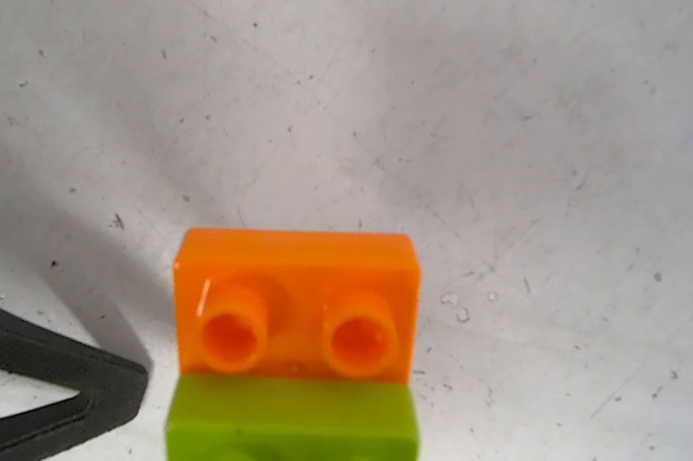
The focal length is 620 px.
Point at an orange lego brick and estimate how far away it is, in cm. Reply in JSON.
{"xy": [287, 303], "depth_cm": 8.3}
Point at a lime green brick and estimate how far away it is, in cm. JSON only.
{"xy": [294, 455], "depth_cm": 8.0}
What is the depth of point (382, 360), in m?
0.082
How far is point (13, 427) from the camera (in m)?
0.145
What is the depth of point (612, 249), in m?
0.140
